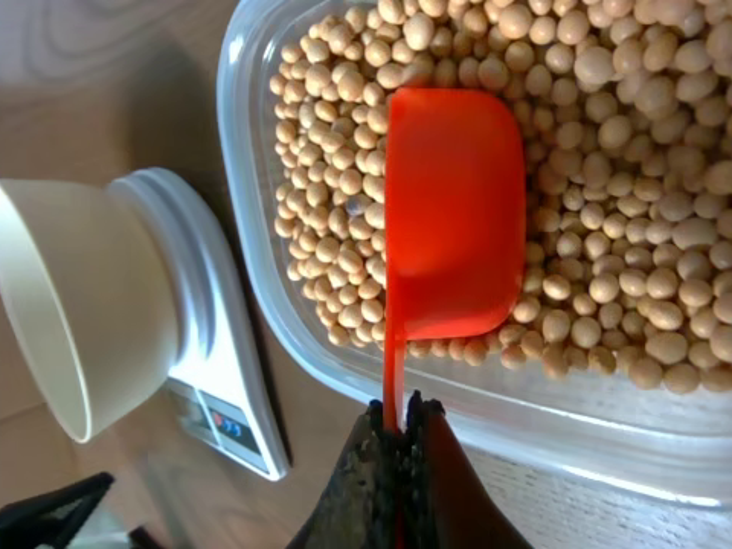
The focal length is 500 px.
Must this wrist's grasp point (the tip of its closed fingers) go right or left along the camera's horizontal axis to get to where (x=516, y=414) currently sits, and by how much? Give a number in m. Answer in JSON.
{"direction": "right", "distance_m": 0.031}

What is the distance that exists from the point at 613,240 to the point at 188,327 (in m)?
0.263

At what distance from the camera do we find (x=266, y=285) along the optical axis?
162 mm

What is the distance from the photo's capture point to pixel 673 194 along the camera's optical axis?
94 mm

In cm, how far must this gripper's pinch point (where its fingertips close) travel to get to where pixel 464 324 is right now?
3.0

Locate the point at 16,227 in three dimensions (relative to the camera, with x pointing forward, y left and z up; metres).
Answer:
(0.341, 0.236, 0.031)

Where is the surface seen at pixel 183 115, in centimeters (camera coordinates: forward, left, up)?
(31.8, 11.5, 10.1)

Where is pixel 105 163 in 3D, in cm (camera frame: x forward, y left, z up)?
(43.9, 22.6, 9.7)

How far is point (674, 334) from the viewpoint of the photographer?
0.099 metres

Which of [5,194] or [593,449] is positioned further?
[5,194]

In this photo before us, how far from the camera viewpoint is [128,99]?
37.1cm

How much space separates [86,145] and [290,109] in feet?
1.306

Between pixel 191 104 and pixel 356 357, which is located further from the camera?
pixel 191 104

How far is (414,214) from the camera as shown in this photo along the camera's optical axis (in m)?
0.098

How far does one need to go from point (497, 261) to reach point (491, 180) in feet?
0.054

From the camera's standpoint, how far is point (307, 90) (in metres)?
0.146

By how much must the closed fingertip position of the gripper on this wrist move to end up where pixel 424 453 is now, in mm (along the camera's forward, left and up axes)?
(-23, -5, 8)

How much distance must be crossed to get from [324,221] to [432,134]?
0.057 meters

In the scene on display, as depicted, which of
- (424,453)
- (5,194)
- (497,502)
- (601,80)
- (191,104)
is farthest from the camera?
(191,104)

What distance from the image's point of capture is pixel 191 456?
1.644 ft

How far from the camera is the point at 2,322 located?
3.101 feet

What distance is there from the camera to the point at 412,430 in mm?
80

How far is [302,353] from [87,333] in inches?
6.12

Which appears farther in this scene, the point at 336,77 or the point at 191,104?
the point at 191,104

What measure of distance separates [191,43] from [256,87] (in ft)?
0.575

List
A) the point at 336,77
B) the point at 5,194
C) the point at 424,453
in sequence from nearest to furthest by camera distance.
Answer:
the point at 424,453, the point at 336,77, the point at 5,194

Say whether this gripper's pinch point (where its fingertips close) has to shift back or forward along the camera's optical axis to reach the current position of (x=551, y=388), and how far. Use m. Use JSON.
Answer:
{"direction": "forward", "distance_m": 0.018}
